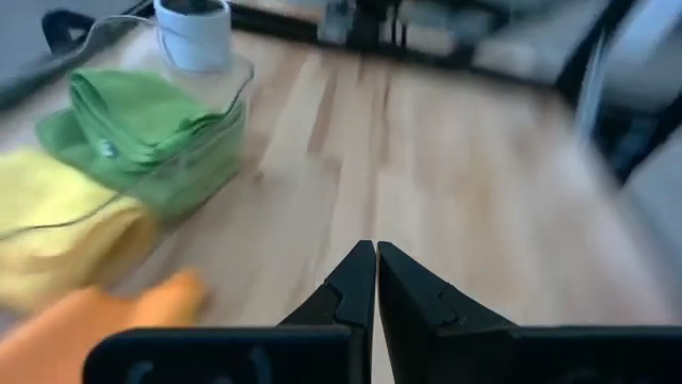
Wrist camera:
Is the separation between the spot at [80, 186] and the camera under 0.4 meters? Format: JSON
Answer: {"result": true}
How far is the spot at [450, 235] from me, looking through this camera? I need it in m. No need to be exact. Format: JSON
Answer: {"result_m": 0.36}
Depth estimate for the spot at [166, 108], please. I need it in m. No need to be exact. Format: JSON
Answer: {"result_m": 0.33}
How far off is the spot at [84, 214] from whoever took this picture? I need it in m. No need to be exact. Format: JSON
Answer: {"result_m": 0.25}
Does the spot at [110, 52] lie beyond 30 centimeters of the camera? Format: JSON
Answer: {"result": true}
